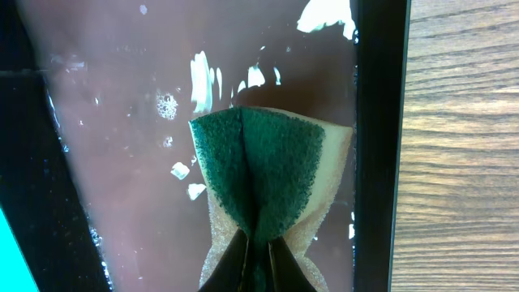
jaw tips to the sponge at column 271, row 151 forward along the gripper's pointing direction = 1.0 centimeters.
